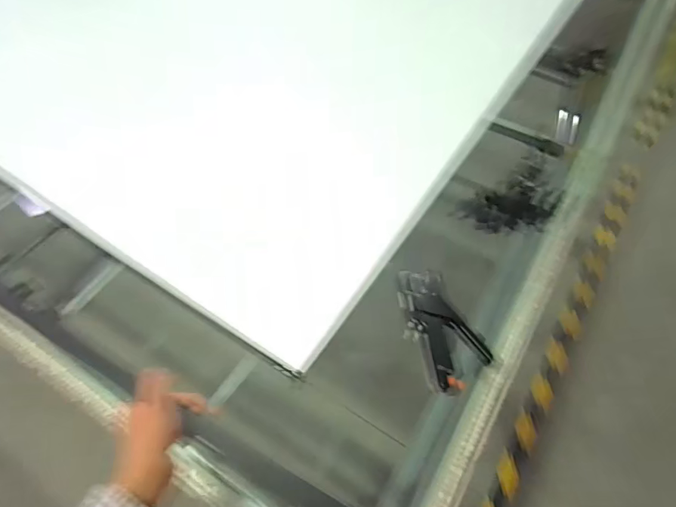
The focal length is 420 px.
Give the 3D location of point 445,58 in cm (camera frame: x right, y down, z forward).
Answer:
(34.0, -62.0, 141.3)

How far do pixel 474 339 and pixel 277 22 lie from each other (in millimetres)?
1492

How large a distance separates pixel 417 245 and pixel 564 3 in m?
0.730

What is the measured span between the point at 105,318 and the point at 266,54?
1.168m

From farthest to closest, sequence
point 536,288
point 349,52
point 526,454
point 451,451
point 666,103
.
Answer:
point 666,103 > point 349,52 > point 526,454 > point 536,288 > point 451,451

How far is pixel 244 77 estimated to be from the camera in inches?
65.46

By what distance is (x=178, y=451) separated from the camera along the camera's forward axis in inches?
19.31

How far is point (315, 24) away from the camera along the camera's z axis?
160.8cm

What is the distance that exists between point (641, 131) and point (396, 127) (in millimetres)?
1278

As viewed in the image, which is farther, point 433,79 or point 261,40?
point 261,40

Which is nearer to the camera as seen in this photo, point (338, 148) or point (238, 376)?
point (238, 376)

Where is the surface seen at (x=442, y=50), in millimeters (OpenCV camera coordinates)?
(330, -644, 1417)

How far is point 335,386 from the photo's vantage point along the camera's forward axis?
1335 millimetres

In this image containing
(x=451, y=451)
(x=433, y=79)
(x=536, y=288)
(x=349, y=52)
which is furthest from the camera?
(x=349, y=52)

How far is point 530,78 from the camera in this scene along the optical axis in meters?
0.979

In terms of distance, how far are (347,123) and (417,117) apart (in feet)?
0.863

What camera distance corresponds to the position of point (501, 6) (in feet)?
4.108

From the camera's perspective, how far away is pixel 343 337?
52.58 inches

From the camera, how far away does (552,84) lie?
3.074ft

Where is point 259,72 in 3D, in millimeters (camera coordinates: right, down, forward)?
(-309, -702, 1672)

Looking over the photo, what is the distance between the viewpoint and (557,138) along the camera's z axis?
0.815 meters

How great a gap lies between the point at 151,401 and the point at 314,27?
1561 mm

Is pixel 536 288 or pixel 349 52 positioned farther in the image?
pixel 349 52
